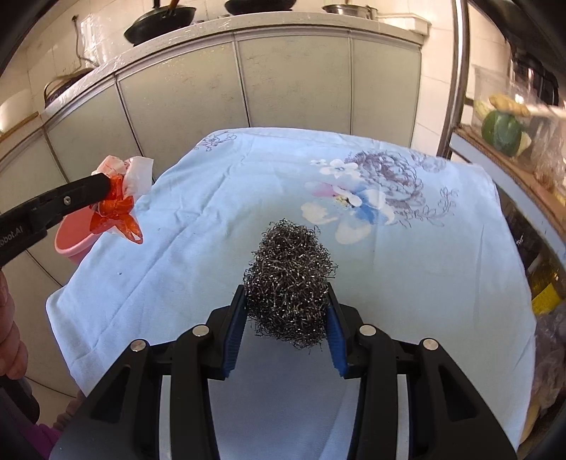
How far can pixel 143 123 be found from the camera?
543 mm

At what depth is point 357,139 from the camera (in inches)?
12.04

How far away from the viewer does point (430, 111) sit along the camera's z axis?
0.693 metres

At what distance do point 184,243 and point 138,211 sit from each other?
0.114 meters

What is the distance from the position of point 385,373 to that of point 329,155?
29.0 cm

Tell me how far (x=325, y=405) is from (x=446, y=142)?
0.519m

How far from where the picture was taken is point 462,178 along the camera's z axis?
22.3 cm

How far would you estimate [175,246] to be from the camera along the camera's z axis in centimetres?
20.8

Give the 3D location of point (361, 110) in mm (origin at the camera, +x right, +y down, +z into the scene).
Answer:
(309, -489, 733)

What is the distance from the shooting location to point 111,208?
117 millimetres

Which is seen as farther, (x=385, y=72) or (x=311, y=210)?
(x=385, y=72)

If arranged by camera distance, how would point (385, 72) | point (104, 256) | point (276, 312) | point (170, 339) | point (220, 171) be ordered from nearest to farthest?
1. point (276, 312)
2. point (170, 339)
3. point (104, 256)
4. point (220, 171)
5. point (385, 72)

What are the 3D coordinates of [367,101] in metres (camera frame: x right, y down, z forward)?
(0.331, -0.525, 0.706)

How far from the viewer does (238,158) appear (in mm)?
320

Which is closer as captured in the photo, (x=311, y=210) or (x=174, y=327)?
(x=174, y=327)

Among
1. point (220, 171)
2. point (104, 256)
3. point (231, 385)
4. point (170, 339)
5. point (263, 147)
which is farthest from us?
point (263, 147)

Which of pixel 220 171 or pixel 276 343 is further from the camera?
pixel 220 171

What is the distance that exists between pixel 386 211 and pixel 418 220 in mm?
38

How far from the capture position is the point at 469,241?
0.173m

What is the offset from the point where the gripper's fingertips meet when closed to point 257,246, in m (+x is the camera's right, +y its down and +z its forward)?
(-0.025, -0.024, 0.070)

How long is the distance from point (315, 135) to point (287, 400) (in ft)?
1.134

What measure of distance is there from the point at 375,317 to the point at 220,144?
338mm

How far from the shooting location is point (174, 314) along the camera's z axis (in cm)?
15.6

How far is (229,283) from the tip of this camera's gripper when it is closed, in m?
0.065

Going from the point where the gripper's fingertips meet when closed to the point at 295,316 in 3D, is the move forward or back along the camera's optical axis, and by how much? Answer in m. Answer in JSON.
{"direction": "back", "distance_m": 0.035}

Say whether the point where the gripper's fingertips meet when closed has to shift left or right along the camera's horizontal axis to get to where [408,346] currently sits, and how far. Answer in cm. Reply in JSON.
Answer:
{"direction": "right", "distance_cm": 5.0}

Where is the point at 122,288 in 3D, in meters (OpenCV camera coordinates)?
(-0.164, 0.057, 0.173)
